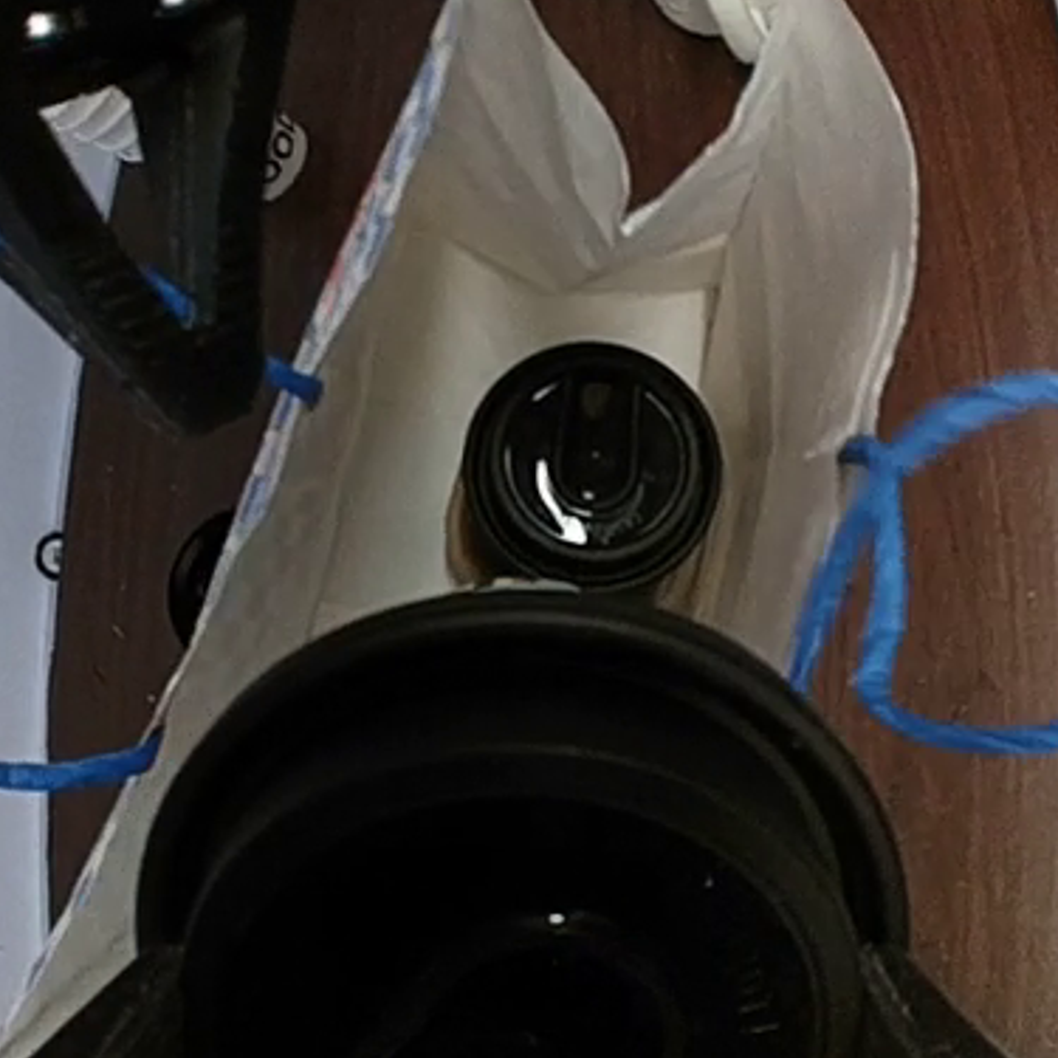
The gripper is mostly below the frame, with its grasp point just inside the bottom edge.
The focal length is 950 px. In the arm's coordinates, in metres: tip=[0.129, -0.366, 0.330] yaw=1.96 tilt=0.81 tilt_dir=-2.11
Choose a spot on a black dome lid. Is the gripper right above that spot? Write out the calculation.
Black dome lid: at (529, 859)
Spot straight below the gripper: (521, 1009)
Error right in the picture ~ 0.008 m
Error up in the picture ~ 0.019 m
Picture right, in the arm's axes = (cos(yaw), sin(yaw)) = (cos(1.96), sin(1.96)) = (-0.379, 0.925)
Picture up, in the arm's axes = (-sin(yaw), cos(yaw)) = (-0.925, -0.379)
Move = error right * picture right + error up * picture up = 0.008 * (-0.379, 0.925) + 0.019 * (-0.925, -0.379) = (-0.021, 0.000) m
Goal = tip + move = (0.129, -0.366) + (-0.021, 0.000) = (0.108, -0.366) m
Distance to move = sqrt((-0.021)**2 + 0.000**2) = 0.021 m
Lined up (within 0.02 m)? 0.021 >= 0.02, so no
